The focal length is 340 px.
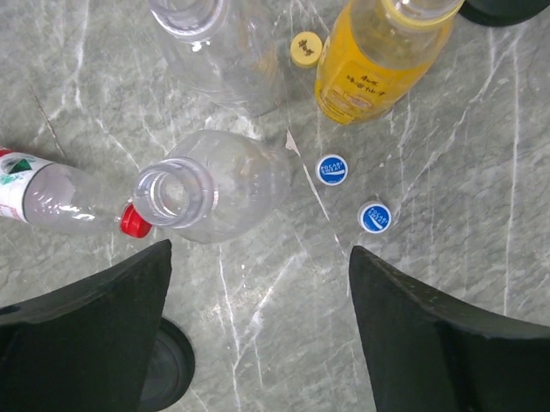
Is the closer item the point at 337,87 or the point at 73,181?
the point at 337,87

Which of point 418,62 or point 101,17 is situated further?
point 101,17

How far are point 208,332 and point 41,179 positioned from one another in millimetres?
224

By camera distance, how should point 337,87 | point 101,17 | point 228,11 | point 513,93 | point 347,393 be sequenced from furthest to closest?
point 347,393 → point 101,17 → point 513,93 → point 337,87 → point 228,11

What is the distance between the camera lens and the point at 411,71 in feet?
0.528

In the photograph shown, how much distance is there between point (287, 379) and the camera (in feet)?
1.226

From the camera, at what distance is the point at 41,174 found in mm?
307

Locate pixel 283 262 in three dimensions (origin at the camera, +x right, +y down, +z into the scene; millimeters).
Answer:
(9, 58, 354)

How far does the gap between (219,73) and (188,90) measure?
0.177 meters

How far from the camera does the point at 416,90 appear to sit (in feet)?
1.048

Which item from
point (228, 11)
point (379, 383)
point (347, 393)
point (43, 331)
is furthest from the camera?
point (347, 393)

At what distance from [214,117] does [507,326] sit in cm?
31.4

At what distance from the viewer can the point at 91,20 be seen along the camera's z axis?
0.335 metres

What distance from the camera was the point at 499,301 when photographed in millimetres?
342

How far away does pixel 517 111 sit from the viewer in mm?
315

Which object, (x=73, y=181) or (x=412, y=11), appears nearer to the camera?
(x=412, y=11)

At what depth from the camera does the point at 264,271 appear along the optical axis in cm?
35.7

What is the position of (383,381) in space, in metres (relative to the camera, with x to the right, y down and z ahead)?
(0.032, 0.052, 0.101)

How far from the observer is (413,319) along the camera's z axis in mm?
80

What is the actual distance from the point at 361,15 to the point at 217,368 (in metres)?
0.366

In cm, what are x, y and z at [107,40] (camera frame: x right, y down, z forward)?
(-16.6, -16.4, 33.6)

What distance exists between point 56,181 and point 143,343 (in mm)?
259

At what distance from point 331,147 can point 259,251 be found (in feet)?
0.422
